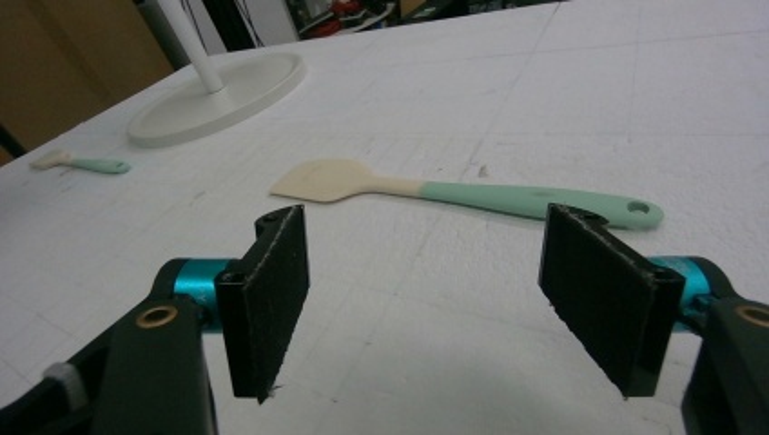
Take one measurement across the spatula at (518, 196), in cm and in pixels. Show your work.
True size ≈ 21.0 cm
Endpoints: (283, 176), (660, 208)
Size in the image = √((660 − 283)² + (208 − 176)²) = 378 px
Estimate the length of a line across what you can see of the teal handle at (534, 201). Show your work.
True size ≈ 10.5 cm
Endpoints: (421, 190), (663, 215)
Size in the image = √((663 − 421)² + (215 − 190)²) = 243 px
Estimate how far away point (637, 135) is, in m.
0.20
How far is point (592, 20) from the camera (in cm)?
33.3
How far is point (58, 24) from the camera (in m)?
1.59
